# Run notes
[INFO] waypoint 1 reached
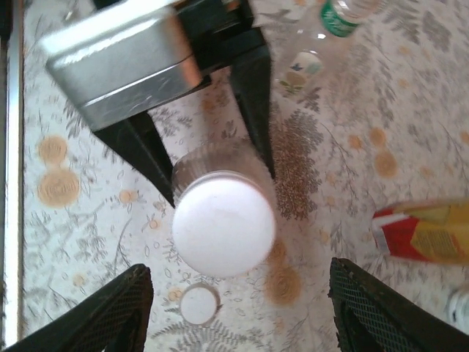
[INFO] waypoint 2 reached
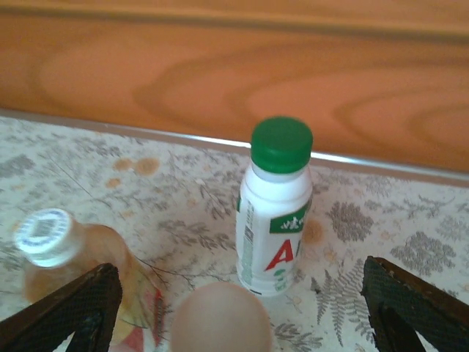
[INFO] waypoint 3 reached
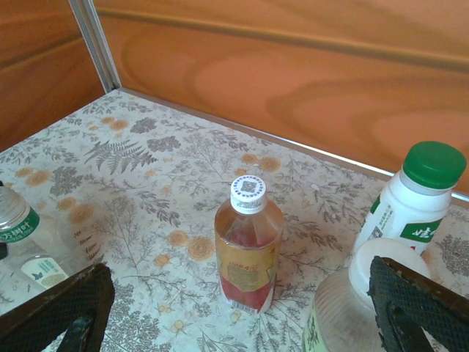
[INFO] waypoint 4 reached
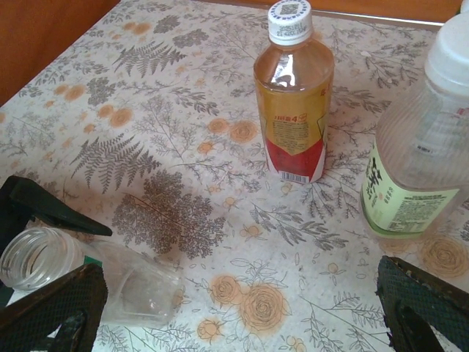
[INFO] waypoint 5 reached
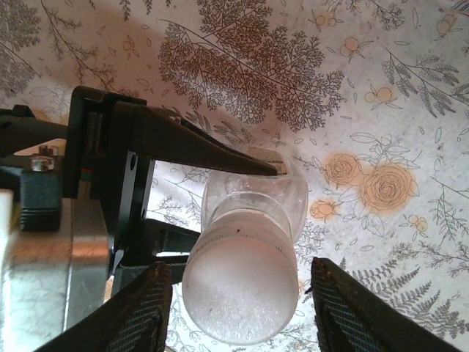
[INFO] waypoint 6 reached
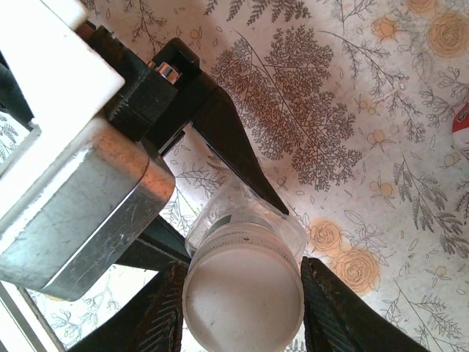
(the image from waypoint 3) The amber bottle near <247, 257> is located 6.2 inches from the end effector's fingertips.
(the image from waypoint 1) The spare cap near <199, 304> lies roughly 9.1 inches from the fingertips.
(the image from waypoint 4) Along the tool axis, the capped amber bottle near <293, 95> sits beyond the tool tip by 5.9 inches.
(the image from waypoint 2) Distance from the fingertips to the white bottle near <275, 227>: 4.7 inches.
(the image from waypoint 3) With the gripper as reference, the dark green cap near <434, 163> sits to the right.
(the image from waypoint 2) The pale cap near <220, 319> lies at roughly 4.2 inches from the camera.
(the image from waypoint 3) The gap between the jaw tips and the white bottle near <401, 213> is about 8.0 inches.
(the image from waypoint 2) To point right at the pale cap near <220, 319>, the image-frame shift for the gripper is down.
